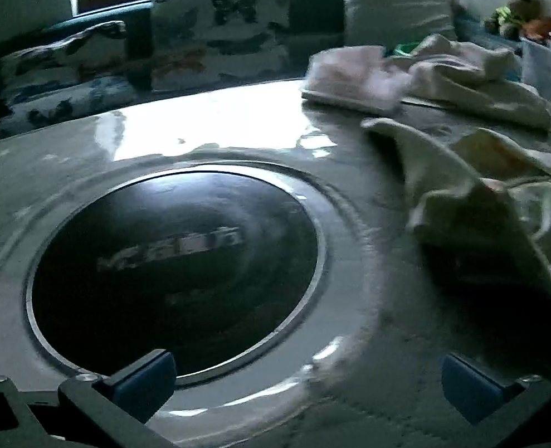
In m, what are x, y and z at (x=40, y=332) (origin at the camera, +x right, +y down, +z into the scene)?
(-0.161, 0.070, 0.243)

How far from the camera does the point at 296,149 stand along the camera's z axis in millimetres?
420

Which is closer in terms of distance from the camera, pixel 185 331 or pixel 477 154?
pixel 185 331

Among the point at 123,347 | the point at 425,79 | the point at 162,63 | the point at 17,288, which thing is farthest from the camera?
the point at 162,63

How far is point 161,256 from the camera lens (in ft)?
0.974

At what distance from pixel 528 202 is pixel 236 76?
157.4 centimetres

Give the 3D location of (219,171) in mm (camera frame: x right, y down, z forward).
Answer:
(-53, -50, 392)

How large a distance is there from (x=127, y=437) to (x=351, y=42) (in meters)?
1.943

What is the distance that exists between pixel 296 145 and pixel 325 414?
11.60 inches

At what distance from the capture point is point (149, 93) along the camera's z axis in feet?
5.224

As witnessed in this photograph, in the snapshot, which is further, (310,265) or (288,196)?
(288,196)

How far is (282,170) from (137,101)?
52.78 inches

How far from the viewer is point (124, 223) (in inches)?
13.17

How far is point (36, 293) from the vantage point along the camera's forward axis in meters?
0.273

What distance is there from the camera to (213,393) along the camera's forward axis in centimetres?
20.5

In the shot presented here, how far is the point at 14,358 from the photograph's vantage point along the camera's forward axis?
0.731ft

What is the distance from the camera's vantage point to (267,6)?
1.647 metres
